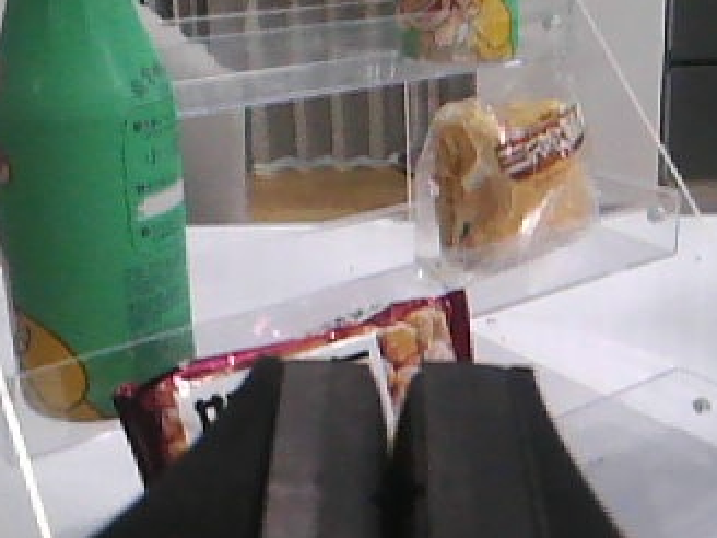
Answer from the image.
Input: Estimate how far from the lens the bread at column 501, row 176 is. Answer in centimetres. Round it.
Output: About 48 cm.
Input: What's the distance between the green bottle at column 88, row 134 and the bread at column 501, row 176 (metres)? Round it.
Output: Roughly 0.20 m.
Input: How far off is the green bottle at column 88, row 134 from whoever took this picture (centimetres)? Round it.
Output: I'd say 36 cm.
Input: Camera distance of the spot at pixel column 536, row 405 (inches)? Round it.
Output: 4 in or so.
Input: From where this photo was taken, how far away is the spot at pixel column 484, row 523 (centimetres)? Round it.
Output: It's about 9 cm away.
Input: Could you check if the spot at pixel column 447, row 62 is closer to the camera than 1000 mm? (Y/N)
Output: Y
